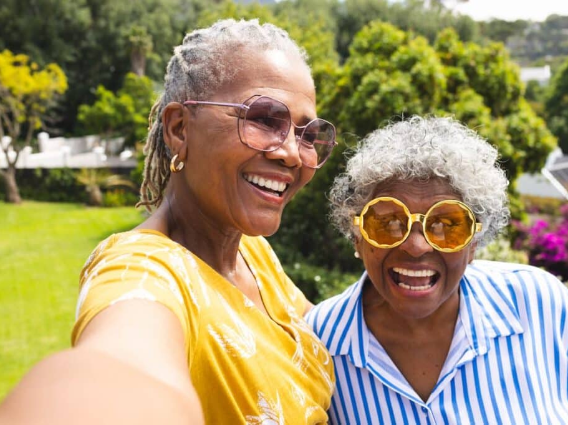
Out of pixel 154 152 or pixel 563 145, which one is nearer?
pixel 154 152

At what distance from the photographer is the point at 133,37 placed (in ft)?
93.3

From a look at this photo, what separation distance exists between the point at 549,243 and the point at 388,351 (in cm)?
756

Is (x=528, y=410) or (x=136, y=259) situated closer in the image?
(x=136, y=259)

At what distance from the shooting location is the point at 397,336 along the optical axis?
82.2 inches

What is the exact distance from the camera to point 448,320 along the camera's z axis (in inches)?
82.0

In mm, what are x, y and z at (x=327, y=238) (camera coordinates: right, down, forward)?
(653, 382, 8269)

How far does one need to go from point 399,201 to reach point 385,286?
1.06 ft

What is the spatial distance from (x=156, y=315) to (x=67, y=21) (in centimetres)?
3253

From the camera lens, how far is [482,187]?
200 centimetres

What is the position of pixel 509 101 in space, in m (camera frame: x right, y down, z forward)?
(3.56, -1.76, 8.72)

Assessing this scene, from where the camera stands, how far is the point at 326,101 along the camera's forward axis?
799 centimetres

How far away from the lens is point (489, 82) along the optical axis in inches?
337

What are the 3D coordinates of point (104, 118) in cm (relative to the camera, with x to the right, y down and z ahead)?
(-859, -451, 2653)

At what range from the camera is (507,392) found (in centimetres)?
186

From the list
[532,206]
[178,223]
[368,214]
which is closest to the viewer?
[178,223]

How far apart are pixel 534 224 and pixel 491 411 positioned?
8.57 meters

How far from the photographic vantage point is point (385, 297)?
2050 millimetres

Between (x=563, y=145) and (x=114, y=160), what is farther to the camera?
(x=563, y=145)

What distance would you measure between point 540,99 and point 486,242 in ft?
135

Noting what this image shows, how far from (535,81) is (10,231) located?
40.6 metres

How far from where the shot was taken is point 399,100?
274 inches

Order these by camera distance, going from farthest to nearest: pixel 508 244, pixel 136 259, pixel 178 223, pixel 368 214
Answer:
pixel 508 244 > pixel 368 214 > pixel 178 223 > pixel 136 259
